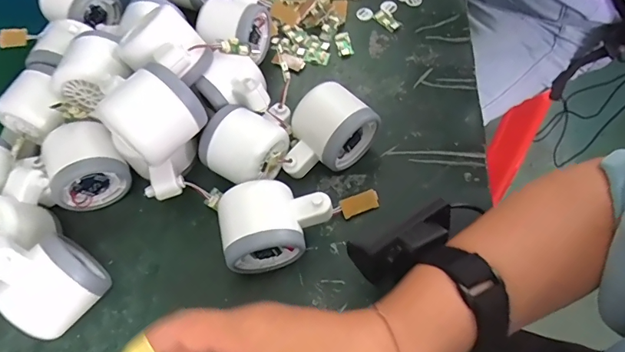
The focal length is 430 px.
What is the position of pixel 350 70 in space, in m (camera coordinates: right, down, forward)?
(0.037, -0.104, 0.423)

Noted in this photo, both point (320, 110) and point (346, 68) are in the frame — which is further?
point (346, 68)

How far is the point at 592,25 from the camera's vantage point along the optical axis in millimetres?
620

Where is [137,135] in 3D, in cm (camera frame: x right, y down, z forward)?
(-11.6, -2.7, 28.5)

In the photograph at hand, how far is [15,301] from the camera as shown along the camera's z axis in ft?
0.928

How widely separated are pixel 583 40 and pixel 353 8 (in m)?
0.397

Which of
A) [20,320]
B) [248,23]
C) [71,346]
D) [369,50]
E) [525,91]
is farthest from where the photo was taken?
[525,91]

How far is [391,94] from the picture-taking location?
1.323ft

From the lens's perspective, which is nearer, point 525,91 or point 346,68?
point 346,68

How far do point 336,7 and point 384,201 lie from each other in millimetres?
221

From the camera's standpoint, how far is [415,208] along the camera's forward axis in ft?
1.149

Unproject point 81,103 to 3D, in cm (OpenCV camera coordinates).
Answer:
(-19.1, -6.0, 35.4)

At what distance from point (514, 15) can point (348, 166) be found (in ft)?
1.445

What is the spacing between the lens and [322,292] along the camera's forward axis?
0.332 meters

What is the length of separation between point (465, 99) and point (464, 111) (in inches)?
0.60

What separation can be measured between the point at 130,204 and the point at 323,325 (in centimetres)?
23.2

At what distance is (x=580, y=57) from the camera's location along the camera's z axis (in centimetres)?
64.5

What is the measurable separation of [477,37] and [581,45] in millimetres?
150

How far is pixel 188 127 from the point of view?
0.302 m

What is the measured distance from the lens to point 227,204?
317 mm

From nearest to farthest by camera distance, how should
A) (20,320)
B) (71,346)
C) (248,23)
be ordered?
(20,320) → (71,346) → (248,23)

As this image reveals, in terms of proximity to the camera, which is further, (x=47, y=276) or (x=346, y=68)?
(x=346, y=68)

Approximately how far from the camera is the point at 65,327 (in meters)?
0.299
